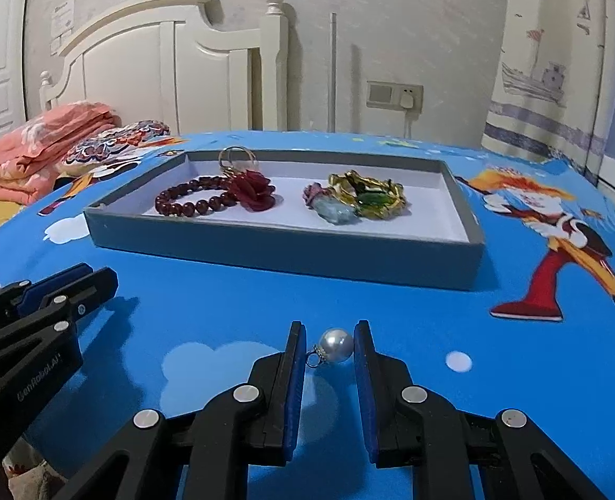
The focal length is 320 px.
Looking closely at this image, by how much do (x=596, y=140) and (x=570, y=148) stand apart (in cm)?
12.4

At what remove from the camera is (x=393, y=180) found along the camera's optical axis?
1.027 feet

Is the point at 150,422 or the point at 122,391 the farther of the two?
the point at 122,391

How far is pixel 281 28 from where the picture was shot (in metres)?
0.84

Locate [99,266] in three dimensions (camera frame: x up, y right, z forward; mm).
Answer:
(-12, -158, 209)

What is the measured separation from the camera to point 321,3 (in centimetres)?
81.3

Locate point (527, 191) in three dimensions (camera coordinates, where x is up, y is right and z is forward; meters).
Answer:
(0.075, 0.275, 0.334)

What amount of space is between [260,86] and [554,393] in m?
1.10

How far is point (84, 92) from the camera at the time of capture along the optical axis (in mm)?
1182

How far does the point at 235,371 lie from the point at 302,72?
1031mm

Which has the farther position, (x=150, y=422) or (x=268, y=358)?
(x=268, y=358)

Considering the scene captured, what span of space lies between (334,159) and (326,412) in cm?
25.9

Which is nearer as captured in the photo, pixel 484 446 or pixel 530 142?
pixel 484 446

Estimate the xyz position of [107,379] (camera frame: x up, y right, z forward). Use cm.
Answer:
(-6.1, -9.7, 12.5)

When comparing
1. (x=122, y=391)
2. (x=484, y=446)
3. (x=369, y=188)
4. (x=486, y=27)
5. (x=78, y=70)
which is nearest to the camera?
(x=484, y=446)

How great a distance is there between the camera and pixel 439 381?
124 millimetres

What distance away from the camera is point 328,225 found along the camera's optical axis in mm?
244

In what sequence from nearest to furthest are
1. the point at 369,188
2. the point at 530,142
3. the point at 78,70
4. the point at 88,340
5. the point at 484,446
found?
the point at 484,446 < the point at 88,340 < the point at 369,188 < the point at 530,142 < the point at 78,70

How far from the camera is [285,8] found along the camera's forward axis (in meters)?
0.85

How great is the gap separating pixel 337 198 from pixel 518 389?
198 mm

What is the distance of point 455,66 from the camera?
2.611 ft

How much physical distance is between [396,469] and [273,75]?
1.05m

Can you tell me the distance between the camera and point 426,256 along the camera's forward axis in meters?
0.17
